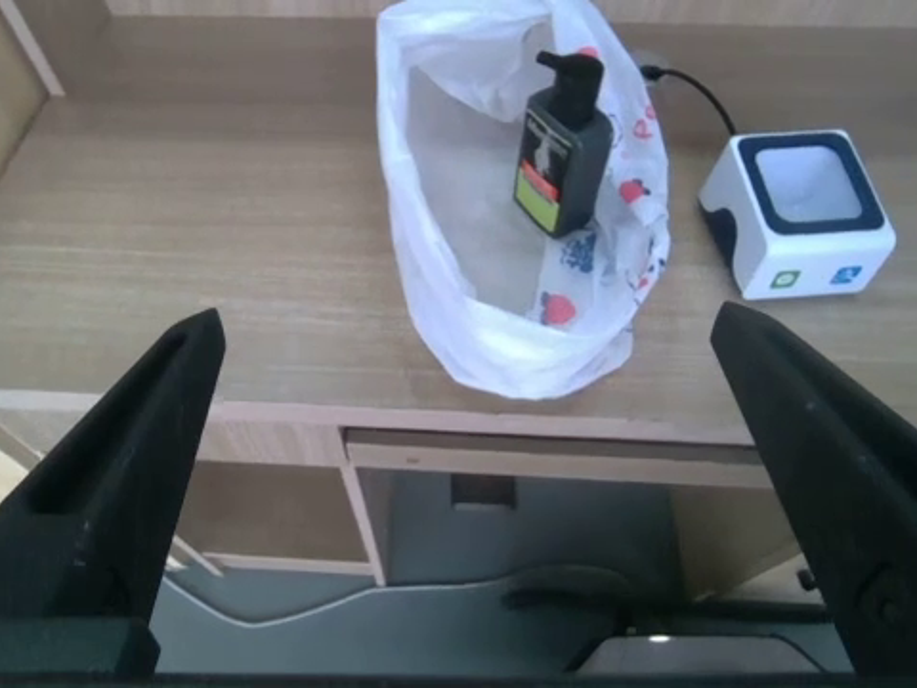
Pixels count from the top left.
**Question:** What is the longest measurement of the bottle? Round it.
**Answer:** 5 inches

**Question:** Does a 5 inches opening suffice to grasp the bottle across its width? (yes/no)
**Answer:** yes

